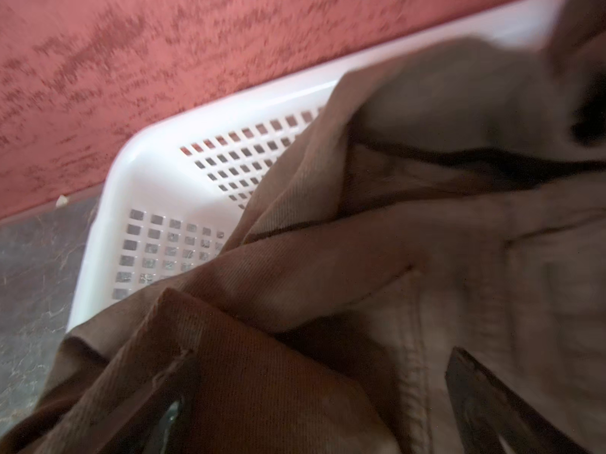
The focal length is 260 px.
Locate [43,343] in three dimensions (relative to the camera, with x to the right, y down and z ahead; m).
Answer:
(-0.326, 0.137, 0.347)

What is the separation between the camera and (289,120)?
176 millimetres

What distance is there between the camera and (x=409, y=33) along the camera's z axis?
20.4 cm

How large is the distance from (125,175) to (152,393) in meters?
0.159

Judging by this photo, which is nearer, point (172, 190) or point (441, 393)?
point (441, 393)

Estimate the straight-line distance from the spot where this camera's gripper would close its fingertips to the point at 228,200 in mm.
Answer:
164

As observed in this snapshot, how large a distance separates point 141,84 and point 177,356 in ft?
0.836

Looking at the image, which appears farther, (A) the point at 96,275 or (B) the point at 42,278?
(B) the point at 42,278

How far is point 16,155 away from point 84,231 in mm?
110

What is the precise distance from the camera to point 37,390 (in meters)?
0.329

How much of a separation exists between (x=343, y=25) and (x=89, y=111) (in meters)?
0.267

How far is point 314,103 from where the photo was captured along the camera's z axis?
164 mm

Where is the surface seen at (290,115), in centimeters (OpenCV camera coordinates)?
(-0.8, -7.0, 17.1)

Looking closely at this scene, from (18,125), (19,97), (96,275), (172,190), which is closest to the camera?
(96,275)

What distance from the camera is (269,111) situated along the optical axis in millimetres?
167

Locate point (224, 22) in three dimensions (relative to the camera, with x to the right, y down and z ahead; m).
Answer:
(-0.060, -0.147, 0.196)

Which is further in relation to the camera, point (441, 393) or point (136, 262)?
point (136, 262)

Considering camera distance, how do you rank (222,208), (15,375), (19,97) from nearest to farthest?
(222,208) < (19,97) < (15,375)

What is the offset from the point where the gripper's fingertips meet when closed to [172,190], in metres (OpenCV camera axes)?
(-0.104, -0.075, 0.107)

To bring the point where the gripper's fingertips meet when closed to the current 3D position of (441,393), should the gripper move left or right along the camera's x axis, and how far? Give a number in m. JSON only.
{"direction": "right", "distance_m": 0.054}

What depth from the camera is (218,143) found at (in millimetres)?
184

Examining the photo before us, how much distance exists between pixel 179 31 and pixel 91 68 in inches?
3.62

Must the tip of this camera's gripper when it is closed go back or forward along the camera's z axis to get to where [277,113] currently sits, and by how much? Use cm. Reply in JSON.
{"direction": "forward", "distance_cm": 7.2}

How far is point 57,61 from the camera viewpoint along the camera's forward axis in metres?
0.222

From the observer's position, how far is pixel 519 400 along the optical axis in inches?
2.39

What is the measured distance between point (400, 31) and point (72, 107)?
0.321 meters

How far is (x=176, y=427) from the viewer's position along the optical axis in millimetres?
79
